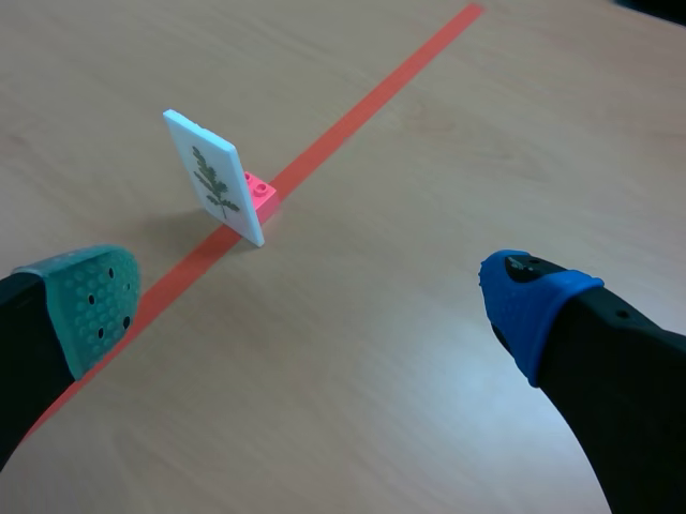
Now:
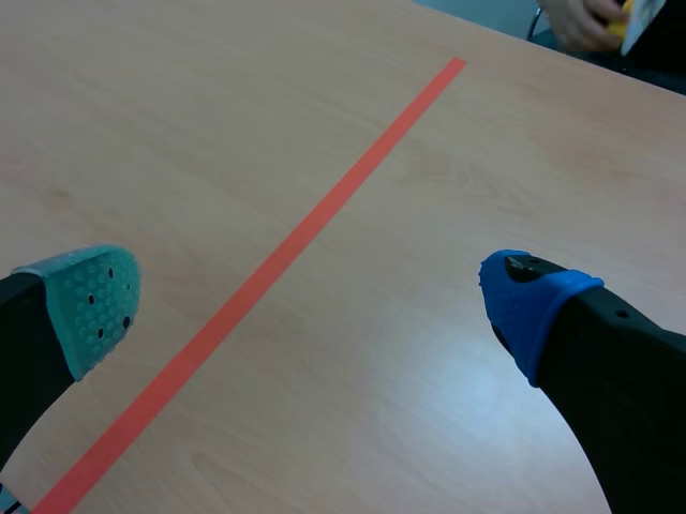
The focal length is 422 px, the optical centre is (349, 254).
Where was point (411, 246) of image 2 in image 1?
[401, 211]
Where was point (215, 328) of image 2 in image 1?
[164, 296]
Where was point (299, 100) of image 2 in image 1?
[288, 46]
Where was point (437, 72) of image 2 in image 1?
[450, 18]
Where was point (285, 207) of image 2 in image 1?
[259, 162]
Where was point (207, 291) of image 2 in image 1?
[159, 254]
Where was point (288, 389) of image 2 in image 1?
[239, 371]
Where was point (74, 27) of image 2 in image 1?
out of view
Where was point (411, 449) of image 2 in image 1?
[379, 451]
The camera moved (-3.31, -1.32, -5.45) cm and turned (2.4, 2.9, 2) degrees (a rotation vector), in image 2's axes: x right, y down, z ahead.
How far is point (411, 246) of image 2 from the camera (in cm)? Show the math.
In image 1: (401, 211)
Lens distortion: small
Without the rotation = (401, 211) rotated by (-2.4, -2.9, -2) degrees = (378, 228)
Disparity in x = 378 - 411 = -33 px
Pixels from centre = 378 - 349 = 29 px
Depth = (focal length × move right - pixels from centre × move ahead) / disparity = (422 × (-3.31) - 29 × (-5.45)) / (-33) = (-1396.82 - (-158.05)) / (-33) = -1238.77 / (-33) = 37.5 cm
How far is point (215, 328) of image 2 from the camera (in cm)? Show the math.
In image 1: (164, 296)
Lens distortion: small
Without the rotation = (164, 296) rotated by (-2.4, -2.9, -2) degrees = (139, 322)
Disparity in x = 139 - 215 = -76 px
Pixels from centre = 139 - 349 = -210 px
Depth = (focal length × move right - pixels from centre × move ahead) / disparity = (422 × (-3.31) - (-210) × (-5.45)) / (-76) = (-1396.82 - 1144.5) / (-76) = -2541.32 / (-76) = 33.4 cm
